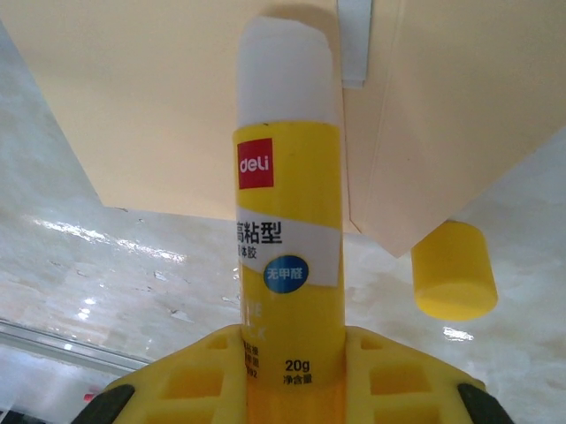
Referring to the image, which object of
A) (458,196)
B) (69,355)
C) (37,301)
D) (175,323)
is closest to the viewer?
(458,196)

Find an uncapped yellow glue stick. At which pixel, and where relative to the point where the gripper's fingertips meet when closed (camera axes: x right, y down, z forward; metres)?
(287, 204), offset (0.000, -0.038, -0.025)

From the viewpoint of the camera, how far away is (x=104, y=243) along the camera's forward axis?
0.175 metres

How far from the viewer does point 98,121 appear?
0.118m

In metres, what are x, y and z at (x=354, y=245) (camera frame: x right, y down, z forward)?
(0.028, 0.012, 0.138)

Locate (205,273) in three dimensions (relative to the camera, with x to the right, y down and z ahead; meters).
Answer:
(-0.039, 0.029, 0.175)

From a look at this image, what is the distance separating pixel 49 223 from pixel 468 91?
0.188 m

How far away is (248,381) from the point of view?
0.247 feet

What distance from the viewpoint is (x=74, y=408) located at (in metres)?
0.526

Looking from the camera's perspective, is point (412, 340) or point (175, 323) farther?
point (175, 323)

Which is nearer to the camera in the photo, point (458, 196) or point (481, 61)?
point (481, 61)

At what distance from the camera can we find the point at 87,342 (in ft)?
0.967

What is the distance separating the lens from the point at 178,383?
65 millimetres

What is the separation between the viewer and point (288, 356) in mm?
71

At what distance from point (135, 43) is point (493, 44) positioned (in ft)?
0.297

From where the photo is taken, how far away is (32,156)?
0.139m

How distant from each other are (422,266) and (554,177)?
0.151ft

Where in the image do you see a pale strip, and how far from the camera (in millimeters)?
[352,44], 85 millimeters

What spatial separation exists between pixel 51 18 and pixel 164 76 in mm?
33

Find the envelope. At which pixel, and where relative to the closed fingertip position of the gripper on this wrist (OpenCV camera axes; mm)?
[150, 97], offset (-41, -72, 13)
